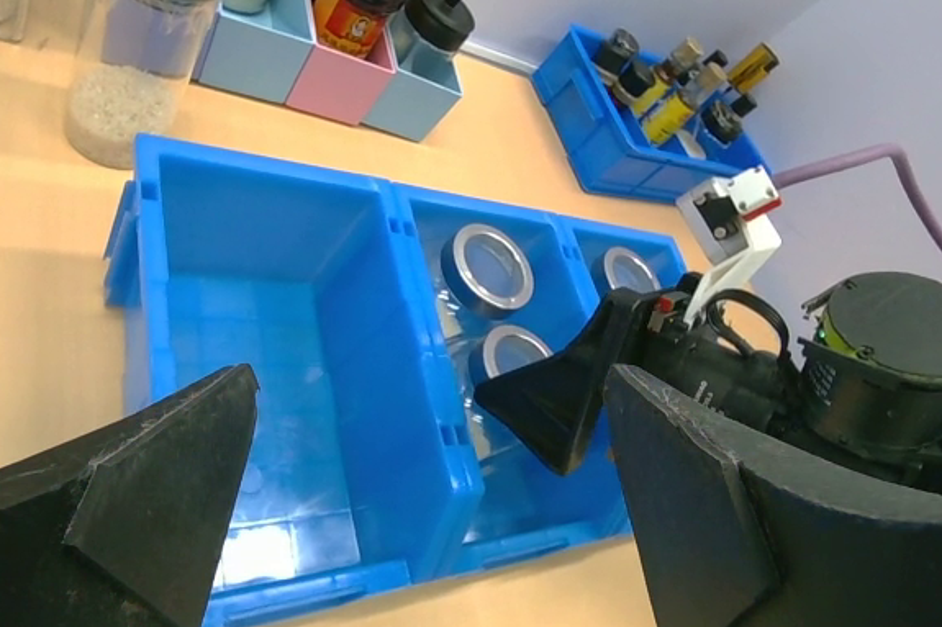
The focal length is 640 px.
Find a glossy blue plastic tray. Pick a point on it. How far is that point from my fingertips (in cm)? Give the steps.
Where the fingertips would meet: at (430, 377), depth ≈ 14.9 cm
Glossy blue plastic tray: at (277, 266), depth ≈ 44.0 cm
Forward = object depth - fingertip depth = 44.0 - 14.9 = 29.1 cm
Right of the fingertips ≈ -11.6 cm
Down from the fingertips ≈ -4.5 cm
Distance = √(forward² + right² + down²) = √(29.1² + (-11.6)² + (-4.5)²) = 31.6 cm
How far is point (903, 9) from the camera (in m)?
0.790
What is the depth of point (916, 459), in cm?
25.7
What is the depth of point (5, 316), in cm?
35.1
